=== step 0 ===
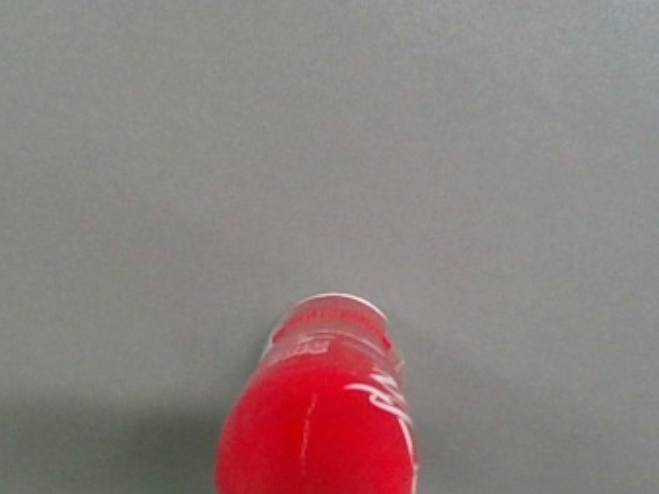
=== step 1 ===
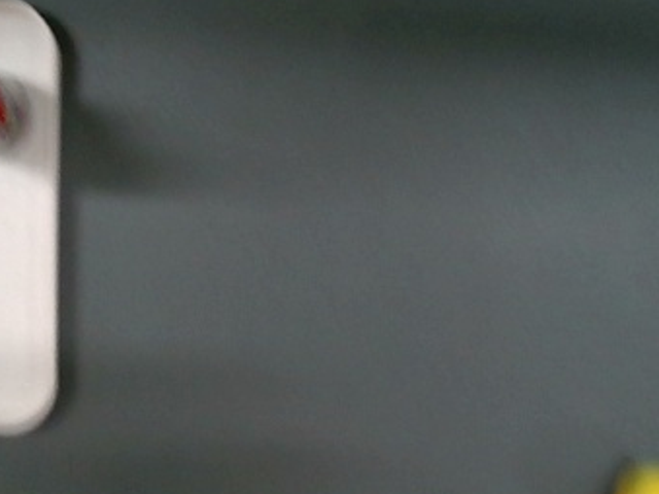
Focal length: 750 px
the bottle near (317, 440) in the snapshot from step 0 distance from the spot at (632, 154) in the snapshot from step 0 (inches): 7.5
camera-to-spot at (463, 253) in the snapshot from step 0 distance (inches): 11.2
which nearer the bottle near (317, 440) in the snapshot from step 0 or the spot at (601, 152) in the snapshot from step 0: bottle near (317, 440) in the snapshot from step 0
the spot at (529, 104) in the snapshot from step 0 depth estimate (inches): 11.0
